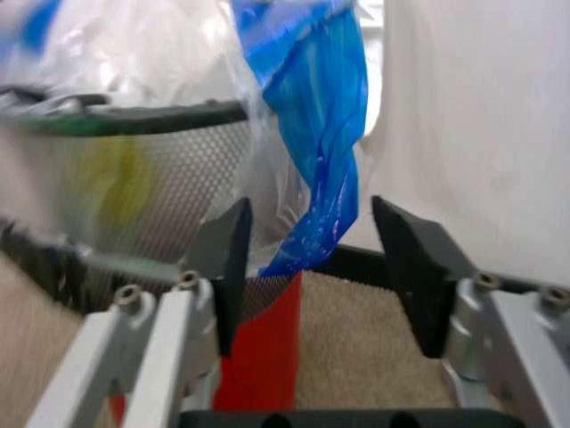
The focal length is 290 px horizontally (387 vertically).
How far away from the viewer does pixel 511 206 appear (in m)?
0.391

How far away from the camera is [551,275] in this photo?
0.392 metres

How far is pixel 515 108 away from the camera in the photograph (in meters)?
0.363

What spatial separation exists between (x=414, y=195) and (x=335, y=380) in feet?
0.770

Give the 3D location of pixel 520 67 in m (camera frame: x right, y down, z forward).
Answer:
(0.293, -0.138, 0.352)

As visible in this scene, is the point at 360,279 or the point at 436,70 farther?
the point at 360,279

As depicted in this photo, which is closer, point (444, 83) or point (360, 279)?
point (444, 83)

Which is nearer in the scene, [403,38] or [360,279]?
[403,38]

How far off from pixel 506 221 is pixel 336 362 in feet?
0.910

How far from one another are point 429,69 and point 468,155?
104 millimetres

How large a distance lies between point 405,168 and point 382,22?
15.8cm

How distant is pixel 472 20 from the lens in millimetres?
359

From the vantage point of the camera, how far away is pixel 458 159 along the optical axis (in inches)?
15.85

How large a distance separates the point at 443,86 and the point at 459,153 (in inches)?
2.89

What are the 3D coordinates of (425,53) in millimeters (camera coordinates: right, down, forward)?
(193, -165, 388)

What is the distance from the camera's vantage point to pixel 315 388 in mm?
355

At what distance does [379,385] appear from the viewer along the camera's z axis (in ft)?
1.153

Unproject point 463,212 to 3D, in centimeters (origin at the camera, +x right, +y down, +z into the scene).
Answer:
(26.3, -0.5, 41.7)

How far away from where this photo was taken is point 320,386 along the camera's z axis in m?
0.356

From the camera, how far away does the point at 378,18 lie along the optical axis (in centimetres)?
36.6

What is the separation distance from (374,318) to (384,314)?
0.018 m
